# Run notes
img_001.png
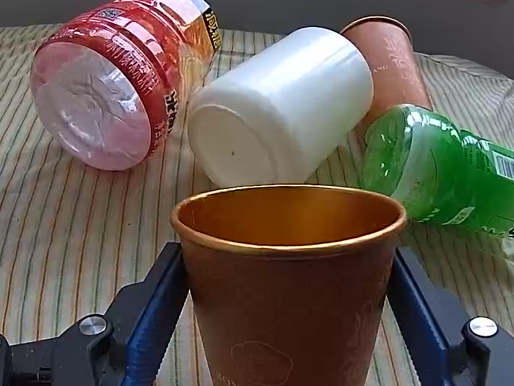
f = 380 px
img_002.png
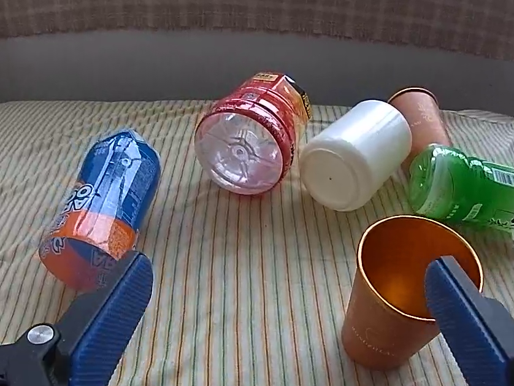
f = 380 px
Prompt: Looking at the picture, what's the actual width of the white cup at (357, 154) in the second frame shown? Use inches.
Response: 2.5 inches

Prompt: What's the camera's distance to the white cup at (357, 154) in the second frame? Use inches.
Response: Roughly 11.4 inches from the viewpoint.

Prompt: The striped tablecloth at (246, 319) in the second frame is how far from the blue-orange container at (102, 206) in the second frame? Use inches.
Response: approx 4.7 inches

